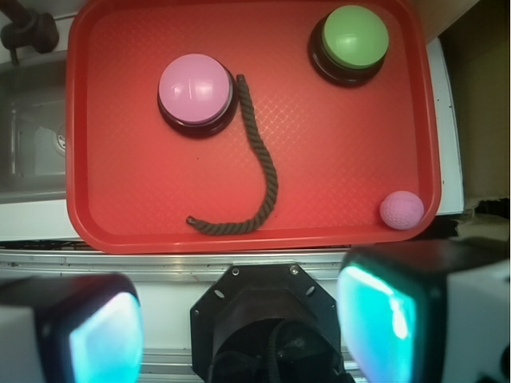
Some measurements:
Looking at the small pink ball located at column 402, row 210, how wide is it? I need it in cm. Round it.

4

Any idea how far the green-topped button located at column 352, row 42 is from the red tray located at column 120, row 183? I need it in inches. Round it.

11

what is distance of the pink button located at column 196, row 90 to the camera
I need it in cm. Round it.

26

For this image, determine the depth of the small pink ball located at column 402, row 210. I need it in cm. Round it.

26

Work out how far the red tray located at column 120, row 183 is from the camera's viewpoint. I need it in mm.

292

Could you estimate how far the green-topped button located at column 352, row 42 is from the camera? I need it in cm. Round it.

26

